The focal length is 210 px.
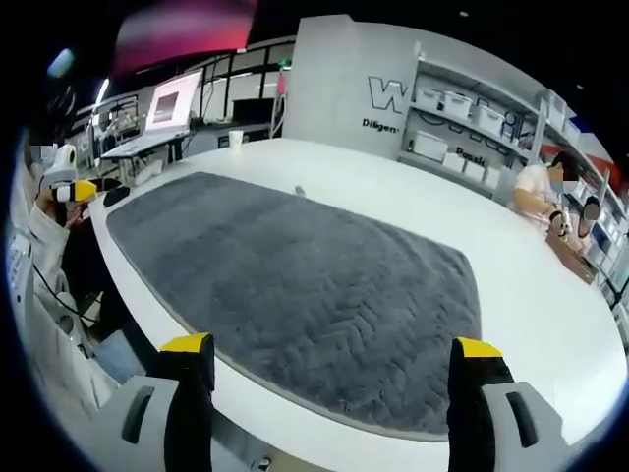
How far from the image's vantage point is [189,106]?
0.523m

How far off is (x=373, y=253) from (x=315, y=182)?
0.336 meters

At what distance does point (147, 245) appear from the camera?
0.835ft

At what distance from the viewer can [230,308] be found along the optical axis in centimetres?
20.1

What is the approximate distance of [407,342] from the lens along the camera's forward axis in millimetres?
189

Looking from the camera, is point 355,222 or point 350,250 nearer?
point 350,250

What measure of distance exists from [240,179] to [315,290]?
0.451 meters

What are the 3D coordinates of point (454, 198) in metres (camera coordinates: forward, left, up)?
(0.708, -0.522, 0.185)

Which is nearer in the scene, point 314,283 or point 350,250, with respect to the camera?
point 314,283

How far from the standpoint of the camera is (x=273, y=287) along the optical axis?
9.27 inches

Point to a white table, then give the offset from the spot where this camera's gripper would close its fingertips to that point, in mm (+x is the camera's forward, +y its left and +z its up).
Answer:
[393, 187], offset (524, -218, 244)

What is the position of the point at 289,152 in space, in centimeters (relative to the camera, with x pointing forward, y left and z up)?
(92.8, 17.2, 44.0)

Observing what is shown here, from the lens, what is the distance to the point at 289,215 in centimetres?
38.4

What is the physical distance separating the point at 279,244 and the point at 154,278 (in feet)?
0.637

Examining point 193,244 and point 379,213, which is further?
point 379,213

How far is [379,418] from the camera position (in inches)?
4.83

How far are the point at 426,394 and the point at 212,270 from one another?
280 millimetres

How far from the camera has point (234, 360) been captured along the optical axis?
0.508 ft

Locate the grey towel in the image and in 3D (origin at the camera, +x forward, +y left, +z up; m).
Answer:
[295, 285], at (0.243, 0.035, -0.050)
